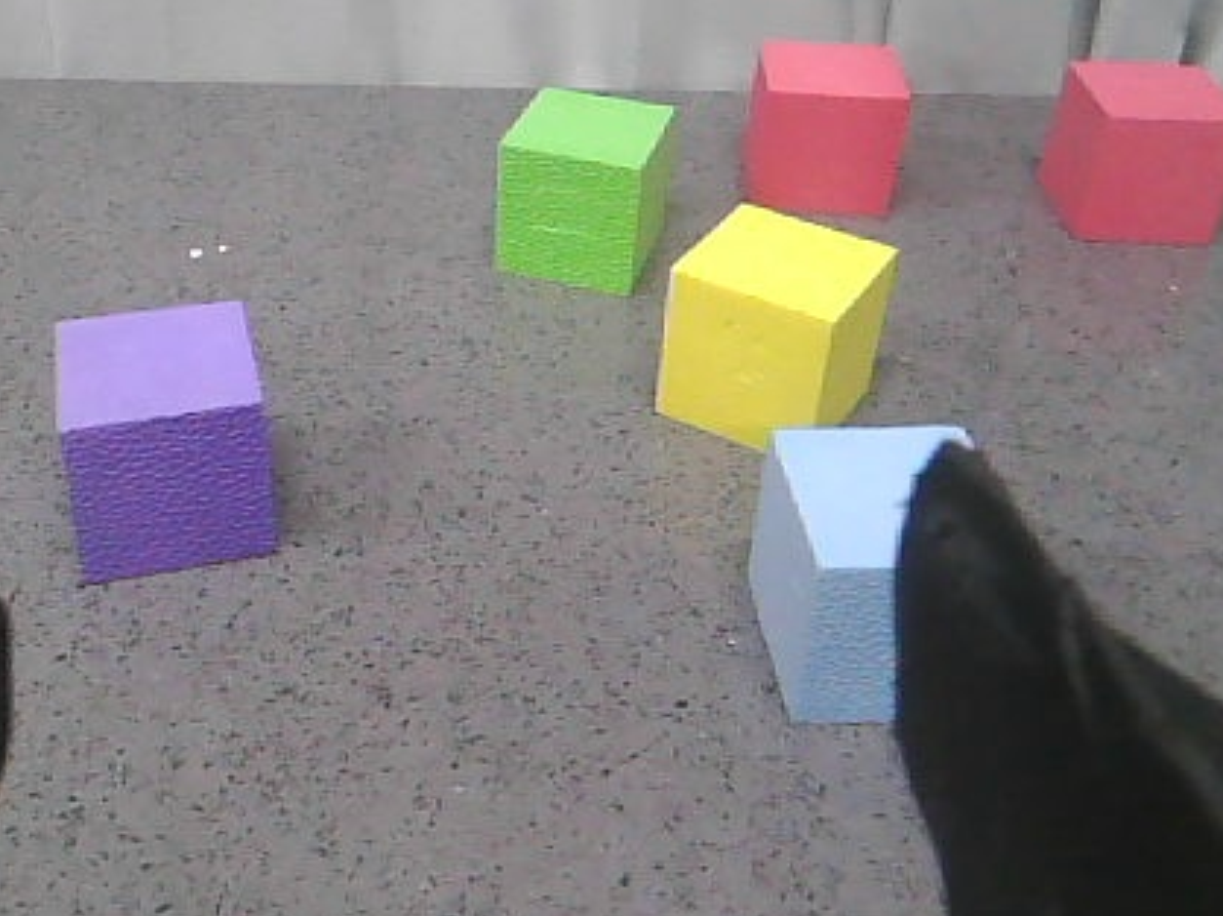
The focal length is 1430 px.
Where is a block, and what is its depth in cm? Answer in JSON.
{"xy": [162, 414], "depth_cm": 41.9}
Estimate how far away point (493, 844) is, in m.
0.368
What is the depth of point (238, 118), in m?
0.727
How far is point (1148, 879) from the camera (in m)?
0.078
